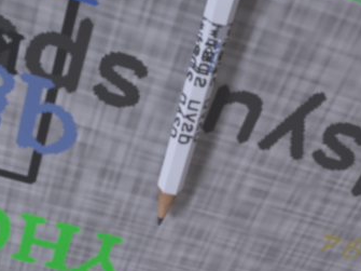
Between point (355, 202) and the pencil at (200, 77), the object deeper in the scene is point (355, 202).
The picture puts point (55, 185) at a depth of 217 mm.
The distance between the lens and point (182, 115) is 192 mm.
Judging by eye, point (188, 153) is 198 mm from the camera.
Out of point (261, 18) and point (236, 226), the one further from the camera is point (236, 226).
